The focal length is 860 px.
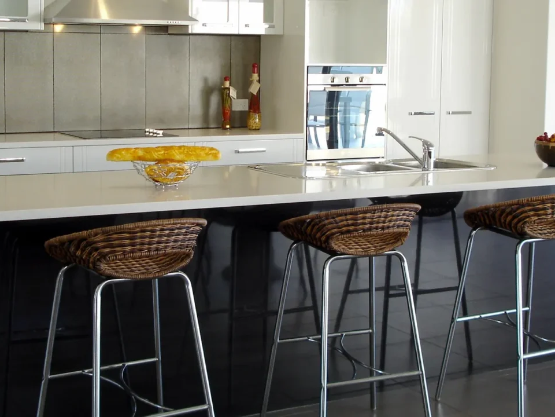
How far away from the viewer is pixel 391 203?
3.29 m

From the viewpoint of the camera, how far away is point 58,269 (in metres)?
2.80

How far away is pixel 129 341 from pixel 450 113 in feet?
11.5

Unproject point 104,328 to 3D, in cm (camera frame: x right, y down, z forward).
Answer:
(-58, 40, 291)

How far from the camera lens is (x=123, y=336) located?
2940 mm

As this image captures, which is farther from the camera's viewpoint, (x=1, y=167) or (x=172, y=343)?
(x=1, y=167)

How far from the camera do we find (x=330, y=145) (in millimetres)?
5407

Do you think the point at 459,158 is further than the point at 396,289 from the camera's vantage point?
Yes

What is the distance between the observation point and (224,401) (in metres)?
3.16

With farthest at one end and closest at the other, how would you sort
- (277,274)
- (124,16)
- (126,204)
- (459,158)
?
(124,16) → (459,158) → (277,274) → (126,204)

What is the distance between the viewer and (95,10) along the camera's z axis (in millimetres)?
4835

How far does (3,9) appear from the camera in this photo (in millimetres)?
4726

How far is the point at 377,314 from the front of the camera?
11.2ft

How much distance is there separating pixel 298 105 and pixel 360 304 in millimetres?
2226

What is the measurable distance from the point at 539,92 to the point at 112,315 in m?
3.79

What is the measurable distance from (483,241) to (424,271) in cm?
33

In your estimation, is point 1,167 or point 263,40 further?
point 263,40

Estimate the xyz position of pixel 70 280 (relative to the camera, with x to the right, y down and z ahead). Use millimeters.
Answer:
(-680, 237, 2848)

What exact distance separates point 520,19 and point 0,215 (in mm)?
4315

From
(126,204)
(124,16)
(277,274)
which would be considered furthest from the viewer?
(124,16)

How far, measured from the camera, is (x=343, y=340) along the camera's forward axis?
3352mm

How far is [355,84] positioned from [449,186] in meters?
2.38

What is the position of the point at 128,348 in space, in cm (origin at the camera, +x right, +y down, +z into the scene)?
(-51, 48, 295)
